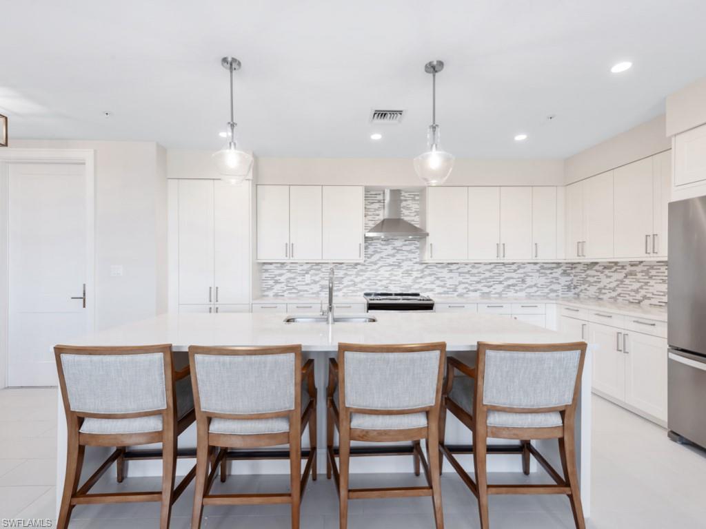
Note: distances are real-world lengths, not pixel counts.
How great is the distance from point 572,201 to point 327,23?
3719 mm

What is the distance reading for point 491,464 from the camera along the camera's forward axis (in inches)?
89.7

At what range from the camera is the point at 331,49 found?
7.17ft

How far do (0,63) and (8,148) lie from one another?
6.11 feet

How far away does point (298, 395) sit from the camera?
1.63m

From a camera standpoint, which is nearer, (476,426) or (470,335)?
(476,426)

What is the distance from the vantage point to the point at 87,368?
5.14ft

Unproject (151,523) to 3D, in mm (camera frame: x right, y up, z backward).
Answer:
(-1007, -1292, -1815)

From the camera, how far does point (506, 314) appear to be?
426 centimetres

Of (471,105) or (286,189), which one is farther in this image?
(286,189)

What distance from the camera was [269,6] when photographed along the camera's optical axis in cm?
182

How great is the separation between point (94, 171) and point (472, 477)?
173 inches

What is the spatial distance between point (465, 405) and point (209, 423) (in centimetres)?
126

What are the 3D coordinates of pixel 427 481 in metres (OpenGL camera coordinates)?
(0.41, -1.19, -2.00)

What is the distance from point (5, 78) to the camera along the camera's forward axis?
2.51 metres

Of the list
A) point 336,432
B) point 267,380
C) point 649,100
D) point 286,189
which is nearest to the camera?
point 267,380

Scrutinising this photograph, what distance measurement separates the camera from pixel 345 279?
15.9 feet

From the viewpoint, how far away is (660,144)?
3137 mm

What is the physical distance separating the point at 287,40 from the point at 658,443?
12.2 feet

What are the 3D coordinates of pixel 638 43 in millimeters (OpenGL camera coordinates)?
(1654, 1283, -2105)

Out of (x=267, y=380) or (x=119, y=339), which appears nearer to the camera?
(x=267, y=380)

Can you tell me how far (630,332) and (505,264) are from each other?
5.89 ft

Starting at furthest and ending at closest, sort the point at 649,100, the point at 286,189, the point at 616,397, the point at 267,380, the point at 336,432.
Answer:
1. the point at 286,189
2. the point at 616,397
3. the point at 649,100
4. the point at 336,432
5. the point at 267,380
